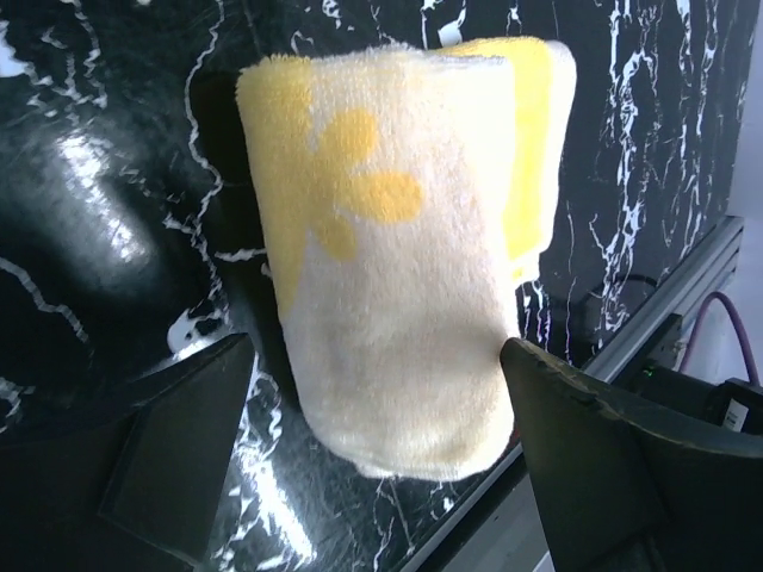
Query: Jaw opening for the towel @ (383, 149) in millimetres?
Result: 71
Query: Looking at this photo, what's the depth of the towel @ (383, 149) in millimetres?
Result: 120
